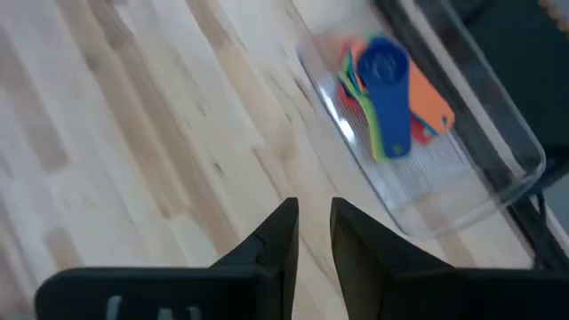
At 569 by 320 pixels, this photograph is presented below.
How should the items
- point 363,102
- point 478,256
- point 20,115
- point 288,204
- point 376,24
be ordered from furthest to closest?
point 20,115
point 376,24
point 478,256
point 363,102
point 288,204

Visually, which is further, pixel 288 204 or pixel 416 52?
pixel 416 52

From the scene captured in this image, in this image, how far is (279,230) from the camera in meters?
0.077

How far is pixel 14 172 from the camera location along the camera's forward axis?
42.5cm

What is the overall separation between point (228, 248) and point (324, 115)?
0.720 feet

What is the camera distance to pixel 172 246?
39.6 centimetres

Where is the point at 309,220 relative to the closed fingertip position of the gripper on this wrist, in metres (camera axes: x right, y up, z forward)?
(0.019, -0.061, 0.270)

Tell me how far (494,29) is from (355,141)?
23.3 cm

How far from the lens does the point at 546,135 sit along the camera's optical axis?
351mm

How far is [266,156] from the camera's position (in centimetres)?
39.1

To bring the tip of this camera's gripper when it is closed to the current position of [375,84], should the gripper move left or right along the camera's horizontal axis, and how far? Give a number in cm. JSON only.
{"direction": "right", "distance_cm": 8.5}

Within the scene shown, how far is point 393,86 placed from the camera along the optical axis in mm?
308

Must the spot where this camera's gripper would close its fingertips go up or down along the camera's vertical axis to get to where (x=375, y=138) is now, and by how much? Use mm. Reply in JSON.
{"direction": "up", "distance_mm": 42}

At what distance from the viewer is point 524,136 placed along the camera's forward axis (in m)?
0.348

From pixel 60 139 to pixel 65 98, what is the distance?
2.42 inches

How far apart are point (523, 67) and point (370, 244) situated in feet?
1.419

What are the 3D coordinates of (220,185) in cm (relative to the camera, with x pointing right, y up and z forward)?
(-9.0, -3.5, 39.5)

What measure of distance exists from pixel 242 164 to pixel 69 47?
0.321 metres

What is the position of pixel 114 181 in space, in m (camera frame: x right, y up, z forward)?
(-0.247, -0.031, 0.410)

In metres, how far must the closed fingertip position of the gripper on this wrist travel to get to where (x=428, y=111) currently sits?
0.268

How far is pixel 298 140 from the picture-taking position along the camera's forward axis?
0.388 m

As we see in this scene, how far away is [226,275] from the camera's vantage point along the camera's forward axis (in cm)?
3.5

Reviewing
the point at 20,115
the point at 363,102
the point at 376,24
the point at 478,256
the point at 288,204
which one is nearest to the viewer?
the point at 288,204

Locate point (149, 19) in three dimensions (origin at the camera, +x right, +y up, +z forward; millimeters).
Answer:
(-202, 207, 421)

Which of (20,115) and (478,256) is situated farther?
(20,115)

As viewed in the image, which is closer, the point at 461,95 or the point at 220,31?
the point at 461,95
